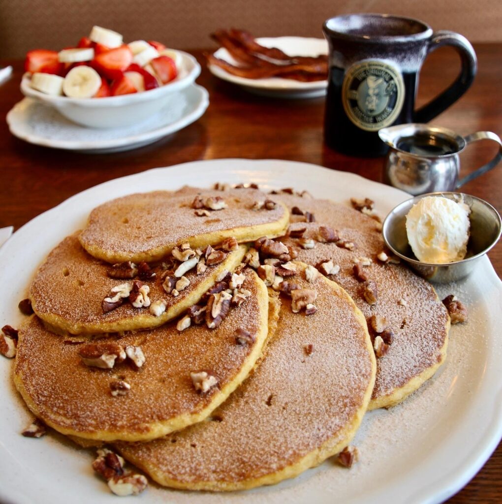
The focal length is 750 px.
### Looking at the dark ceramic mug at (383, 78), how wide is it? Measure in cm.
I'd say 11.5 centimetres.

### Ignore everything else; how wide is the butter pat at (438, 230)? Measure in cm.
roughly 3.8 centimetres

### What is the true length of the white ceramic plate at (108, 140), not its size in pixels? Measure in cm.
Looks like 15.9 centimetres.

